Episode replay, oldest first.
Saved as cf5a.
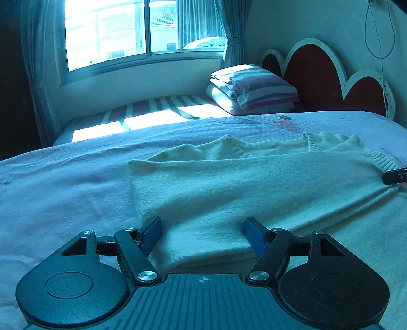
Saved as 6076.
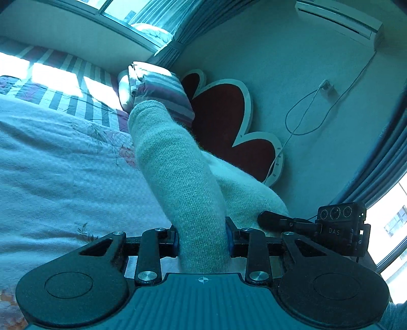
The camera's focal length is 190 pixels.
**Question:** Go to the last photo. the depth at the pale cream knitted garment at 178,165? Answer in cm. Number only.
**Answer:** 14.6

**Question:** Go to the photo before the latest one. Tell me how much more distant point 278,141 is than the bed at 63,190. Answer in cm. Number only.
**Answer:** 8.9

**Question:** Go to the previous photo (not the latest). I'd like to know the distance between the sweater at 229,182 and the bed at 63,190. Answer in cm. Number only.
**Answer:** 21.1

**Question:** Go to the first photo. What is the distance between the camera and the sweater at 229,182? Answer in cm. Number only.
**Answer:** 19.8

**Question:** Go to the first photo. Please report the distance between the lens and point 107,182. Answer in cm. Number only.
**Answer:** 21.5

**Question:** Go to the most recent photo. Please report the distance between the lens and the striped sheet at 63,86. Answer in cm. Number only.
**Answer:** 78.7

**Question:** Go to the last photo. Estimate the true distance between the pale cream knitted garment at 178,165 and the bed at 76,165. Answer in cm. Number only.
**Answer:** 20.6

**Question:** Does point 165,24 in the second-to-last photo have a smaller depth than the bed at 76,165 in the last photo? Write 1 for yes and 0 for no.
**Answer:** 0

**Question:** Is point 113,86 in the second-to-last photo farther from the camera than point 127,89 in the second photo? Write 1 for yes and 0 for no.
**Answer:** 1

